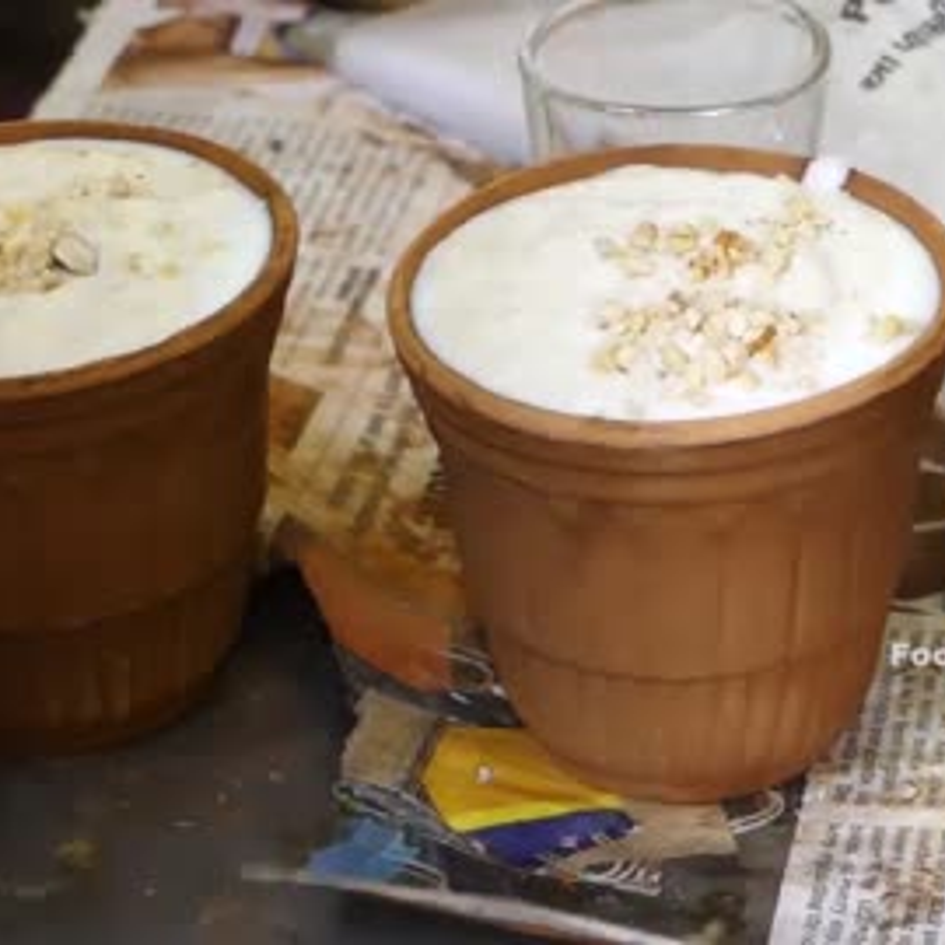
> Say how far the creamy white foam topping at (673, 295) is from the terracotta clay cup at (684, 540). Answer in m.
0.044
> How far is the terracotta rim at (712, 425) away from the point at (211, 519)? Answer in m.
0.114
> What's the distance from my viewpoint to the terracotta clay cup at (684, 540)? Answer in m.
0.564
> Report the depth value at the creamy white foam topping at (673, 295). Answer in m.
0.581
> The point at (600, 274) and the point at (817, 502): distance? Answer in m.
0.058
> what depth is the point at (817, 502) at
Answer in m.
0.566
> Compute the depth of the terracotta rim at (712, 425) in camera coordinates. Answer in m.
0.550
